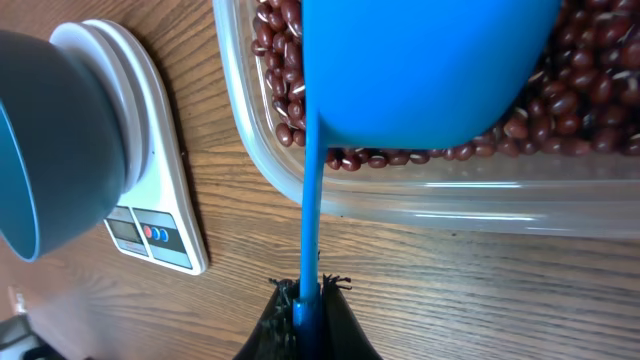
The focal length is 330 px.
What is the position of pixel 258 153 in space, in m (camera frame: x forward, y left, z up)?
(0.115, 0.021, 0.009)

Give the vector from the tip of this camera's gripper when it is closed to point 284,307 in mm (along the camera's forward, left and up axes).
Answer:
(-21, 7, 6)

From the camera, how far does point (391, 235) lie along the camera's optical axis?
0.590 ft

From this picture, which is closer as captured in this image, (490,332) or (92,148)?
(490,332)

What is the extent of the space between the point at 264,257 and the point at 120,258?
0.261 metres

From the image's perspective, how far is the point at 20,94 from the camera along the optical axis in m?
0.177

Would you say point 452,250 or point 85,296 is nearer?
point 452,250

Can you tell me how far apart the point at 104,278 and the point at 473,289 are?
484mm

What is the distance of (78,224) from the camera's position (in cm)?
22.0

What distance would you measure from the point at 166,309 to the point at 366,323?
0.857 ft

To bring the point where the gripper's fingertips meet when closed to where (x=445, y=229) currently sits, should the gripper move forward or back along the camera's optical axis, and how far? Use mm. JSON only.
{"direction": "forward", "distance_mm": 67}

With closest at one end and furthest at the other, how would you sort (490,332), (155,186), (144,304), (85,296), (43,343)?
(490,332) → (155,186) → (144,304) → (85,296) → (43,343)

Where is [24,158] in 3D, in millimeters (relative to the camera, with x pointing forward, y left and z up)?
(174, 159, 11)

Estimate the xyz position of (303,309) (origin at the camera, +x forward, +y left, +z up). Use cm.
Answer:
(7.1, 0.3, -2.9)

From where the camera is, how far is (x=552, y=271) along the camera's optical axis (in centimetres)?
14.0

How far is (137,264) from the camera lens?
0.377 metres

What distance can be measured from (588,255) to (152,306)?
0.416 metres

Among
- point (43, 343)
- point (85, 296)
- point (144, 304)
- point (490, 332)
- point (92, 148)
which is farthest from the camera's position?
point (43, 343)

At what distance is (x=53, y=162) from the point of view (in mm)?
188

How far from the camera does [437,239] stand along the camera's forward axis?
165 millimetres

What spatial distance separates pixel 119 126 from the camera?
0.772 feet

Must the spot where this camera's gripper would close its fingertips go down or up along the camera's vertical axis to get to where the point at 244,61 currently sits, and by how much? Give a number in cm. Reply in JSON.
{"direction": "up", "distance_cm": 7.5}

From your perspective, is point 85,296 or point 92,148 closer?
point 92,148

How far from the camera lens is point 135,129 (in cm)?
23.9

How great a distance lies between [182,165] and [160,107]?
0.158 feet

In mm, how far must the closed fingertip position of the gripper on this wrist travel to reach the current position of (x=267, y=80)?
75

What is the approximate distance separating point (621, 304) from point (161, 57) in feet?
1.021
